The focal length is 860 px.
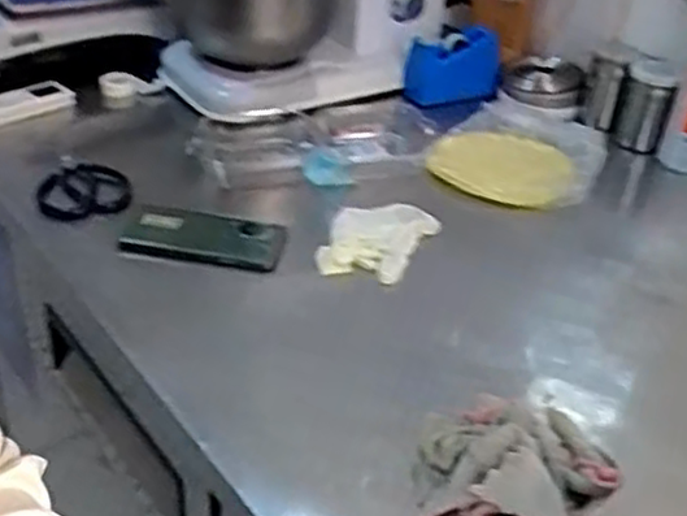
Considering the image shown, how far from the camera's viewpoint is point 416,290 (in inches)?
35.15

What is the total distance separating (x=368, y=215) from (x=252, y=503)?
40.4 cm

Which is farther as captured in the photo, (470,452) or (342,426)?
(342,426)

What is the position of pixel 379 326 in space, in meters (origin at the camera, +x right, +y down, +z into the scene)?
(0.036, 0.068, 0.848)

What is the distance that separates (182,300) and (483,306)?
30.0 centimetres

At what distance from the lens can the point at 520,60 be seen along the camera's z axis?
1291 mm

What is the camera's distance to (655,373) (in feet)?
2.61

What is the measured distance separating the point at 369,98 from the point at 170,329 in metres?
0.51

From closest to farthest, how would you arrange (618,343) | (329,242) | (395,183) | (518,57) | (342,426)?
1. (342,426)
2. (618,343)
3. (329,242)
4. (395,183)
5. (518,57)

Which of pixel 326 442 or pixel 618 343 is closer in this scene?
pixel 326 442

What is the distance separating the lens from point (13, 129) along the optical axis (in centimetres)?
110.9

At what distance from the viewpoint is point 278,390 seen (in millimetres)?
760

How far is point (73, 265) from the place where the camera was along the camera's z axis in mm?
854

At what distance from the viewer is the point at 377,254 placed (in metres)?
0.90

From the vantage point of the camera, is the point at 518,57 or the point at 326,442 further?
the point at 518,57

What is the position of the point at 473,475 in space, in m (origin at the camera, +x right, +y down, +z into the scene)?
(0.095, 0.159, 0.631)

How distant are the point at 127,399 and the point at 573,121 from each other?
0.68 meters

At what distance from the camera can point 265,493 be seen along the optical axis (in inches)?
25.68

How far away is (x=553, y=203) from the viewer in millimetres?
1002

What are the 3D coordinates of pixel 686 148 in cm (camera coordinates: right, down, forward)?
(43.8, -13.9, 109.4)

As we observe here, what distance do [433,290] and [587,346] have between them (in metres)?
0.17

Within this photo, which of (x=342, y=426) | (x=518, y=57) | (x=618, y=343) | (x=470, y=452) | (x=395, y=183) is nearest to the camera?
(x=470, y=452)

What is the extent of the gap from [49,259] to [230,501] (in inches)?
13.50
